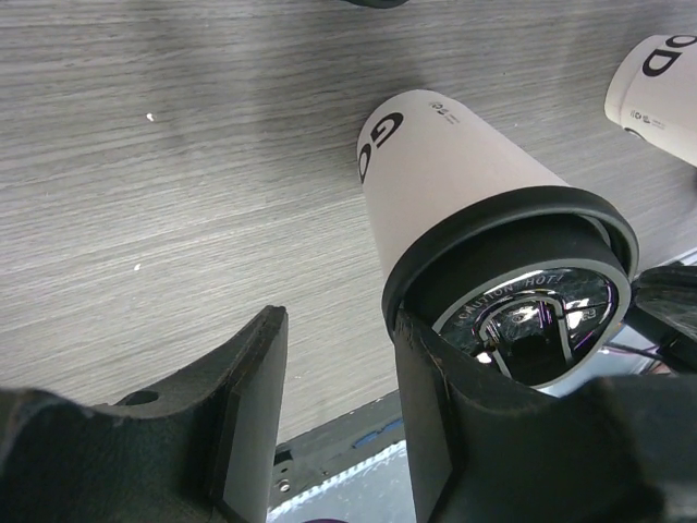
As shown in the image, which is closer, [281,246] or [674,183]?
[281,246]

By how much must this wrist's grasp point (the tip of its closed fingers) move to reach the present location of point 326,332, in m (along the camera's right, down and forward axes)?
(-0.013, 0.031, 0.156)

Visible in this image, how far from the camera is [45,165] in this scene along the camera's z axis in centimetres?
16.1

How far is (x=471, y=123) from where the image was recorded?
18.1 cm

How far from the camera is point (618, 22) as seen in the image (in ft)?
0.88

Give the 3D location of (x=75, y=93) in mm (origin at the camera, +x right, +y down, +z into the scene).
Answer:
(-99, -62, 153)

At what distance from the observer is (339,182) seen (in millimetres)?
234

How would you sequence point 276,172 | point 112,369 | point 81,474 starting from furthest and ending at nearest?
1. point 112,369
2. point 276,172
3. point 81,474

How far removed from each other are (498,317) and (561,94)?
21.3 centimetres

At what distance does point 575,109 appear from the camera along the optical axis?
0.977 ft

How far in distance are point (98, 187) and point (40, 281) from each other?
2.02 inches

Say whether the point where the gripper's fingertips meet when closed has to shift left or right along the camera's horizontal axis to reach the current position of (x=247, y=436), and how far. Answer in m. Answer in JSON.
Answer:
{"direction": "left", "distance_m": 0.018}

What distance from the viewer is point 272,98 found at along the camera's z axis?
18.9 centimetres

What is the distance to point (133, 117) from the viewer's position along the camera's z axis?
166 mm

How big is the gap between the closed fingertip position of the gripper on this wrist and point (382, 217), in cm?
4.3

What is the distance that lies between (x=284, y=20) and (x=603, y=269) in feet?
0.50

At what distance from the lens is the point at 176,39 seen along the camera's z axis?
0.16m

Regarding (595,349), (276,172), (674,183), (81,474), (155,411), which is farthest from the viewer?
(674,183)

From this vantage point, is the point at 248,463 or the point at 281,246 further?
the point at 281,246

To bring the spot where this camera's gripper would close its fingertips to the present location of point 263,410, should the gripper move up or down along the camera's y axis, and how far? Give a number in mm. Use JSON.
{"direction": "down", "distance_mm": 18}

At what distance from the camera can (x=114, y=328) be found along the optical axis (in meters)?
0.22

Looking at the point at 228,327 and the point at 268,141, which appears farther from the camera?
the point at 228,327

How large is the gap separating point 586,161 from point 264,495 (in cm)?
34.8

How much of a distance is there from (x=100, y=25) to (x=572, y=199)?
16.6 centimetres

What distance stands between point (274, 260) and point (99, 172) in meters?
0.10

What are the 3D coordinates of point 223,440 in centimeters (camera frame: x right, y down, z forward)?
(-2.1, 3.0, 7.3)

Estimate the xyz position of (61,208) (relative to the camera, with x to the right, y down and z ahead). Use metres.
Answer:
(-0.117, -0.022, 0.172)
